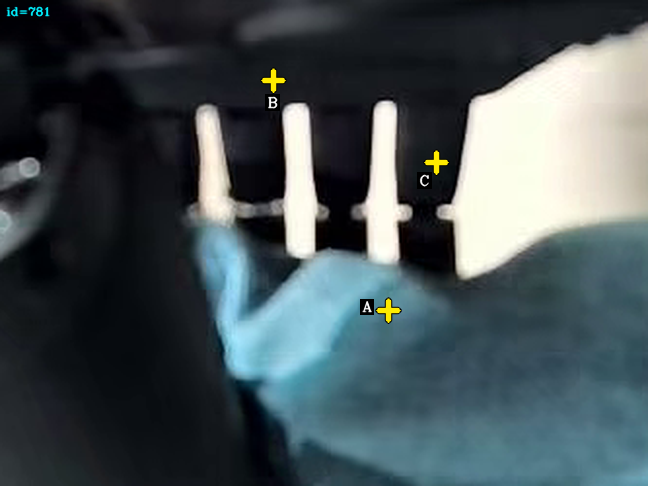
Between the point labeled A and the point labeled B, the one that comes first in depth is the point labeled B.
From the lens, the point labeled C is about 125 millimetres away.
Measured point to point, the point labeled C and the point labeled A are 36 millimetres apart.
